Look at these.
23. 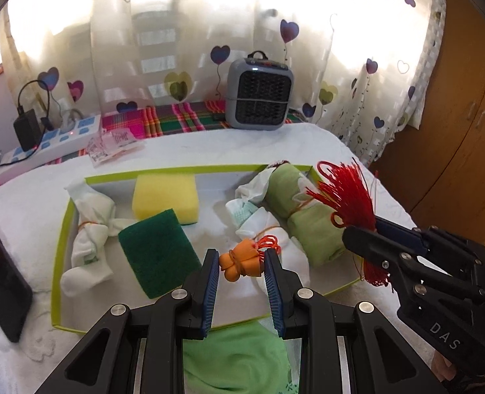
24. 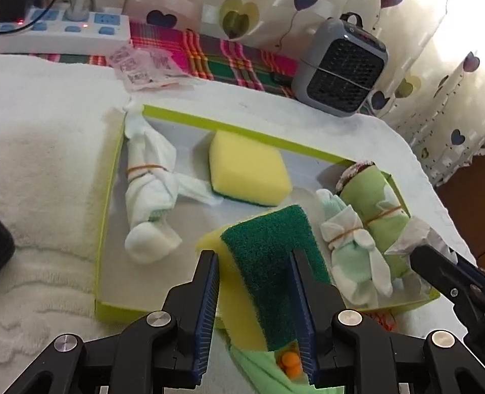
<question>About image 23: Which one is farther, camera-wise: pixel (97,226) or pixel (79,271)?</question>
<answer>Pixel (97,226)</answer>
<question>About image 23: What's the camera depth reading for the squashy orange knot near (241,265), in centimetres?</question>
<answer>11.7 centimetres</answer>
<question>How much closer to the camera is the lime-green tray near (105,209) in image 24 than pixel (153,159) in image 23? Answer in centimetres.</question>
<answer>9.6 centimetres</answer>
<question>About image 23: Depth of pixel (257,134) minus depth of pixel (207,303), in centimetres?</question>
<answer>27.7 centimetres</answer>
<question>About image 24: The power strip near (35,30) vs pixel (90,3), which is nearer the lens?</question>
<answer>The power strip near (35,30)</answer>
